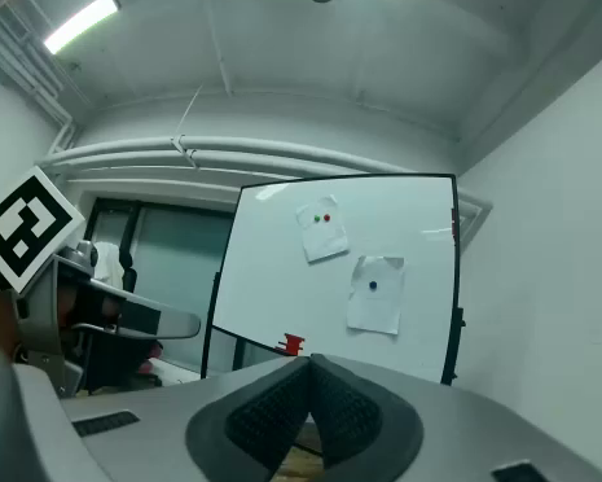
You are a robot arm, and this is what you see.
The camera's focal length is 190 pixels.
Measured in 3D, the distance from point column 325, row 336 to point column 246, row 123 is 2.18 m.
Out of point column 455, row 169 and point column 420, row 344, closest to the camera is point column 420, row 344.
The distance between the camera and point column 325, row 336 comes out to 0.75 m.
Given point column 246, row 123 and point column 484, row 255, the farther one from the lens is point column 246, row 123.
